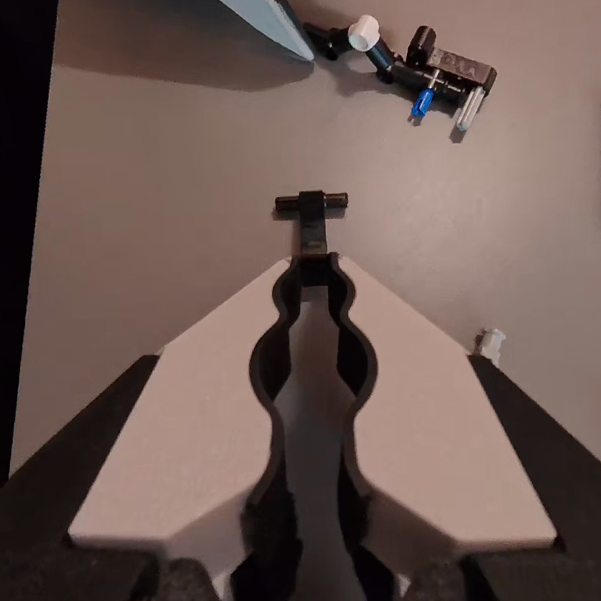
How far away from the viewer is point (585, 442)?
148mm

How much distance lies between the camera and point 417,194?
0.170 metres

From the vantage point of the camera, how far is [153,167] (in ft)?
0.568

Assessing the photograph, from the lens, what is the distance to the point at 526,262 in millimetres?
163

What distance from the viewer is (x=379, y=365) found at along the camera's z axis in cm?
9.1

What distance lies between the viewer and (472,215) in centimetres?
16.7

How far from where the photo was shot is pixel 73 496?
0.226 ft

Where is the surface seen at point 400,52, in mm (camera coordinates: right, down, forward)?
(38, -93, 184)

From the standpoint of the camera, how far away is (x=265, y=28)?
17.0cm

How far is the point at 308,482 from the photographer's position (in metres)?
0.146
